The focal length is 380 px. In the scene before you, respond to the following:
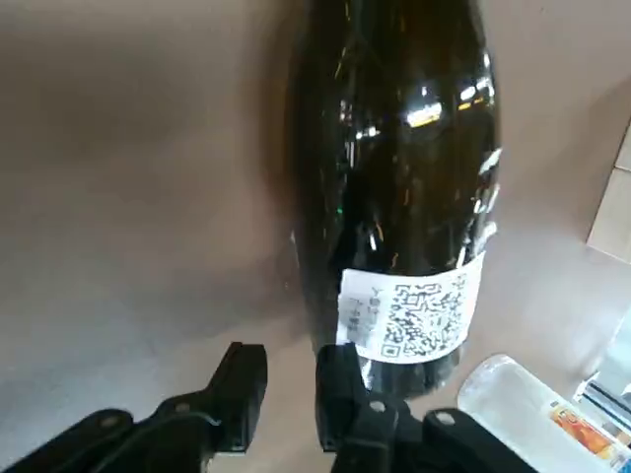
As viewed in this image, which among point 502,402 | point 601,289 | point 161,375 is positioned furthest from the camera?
point 601,289

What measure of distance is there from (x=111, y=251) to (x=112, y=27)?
3.32 inches

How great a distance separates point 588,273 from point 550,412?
0.20 meters

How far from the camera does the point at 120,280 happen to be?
166 millimetres

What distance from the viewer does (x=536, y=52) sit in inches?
9.57

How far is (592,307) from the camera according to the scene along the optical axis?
0.57 m

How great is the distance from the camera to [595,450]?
0.35 metres

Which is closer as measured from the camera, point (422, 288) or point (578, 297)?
point (422, 288)

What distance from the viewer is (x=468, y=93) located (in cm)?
12.2

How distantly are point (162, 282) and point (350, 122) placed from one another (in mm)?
115

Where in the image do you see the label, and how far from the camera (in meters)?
(414,312), 0.149 meters

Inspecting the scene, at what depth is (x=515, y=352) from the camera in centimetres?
47.8

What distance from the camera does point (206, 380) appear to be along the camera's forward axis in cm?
22.0

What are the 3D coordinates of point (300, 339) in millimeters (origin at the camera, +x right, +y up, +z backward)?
(-12, -64, -248)

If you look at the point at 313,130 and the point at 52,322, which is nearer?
the point at 313,130

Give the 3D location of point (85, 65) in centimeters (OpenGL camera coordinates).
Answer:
(-7.7, 5.8, -12.5)

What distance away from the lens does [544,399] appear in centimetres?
39.4

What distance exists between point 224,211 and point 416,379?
0.376 ft
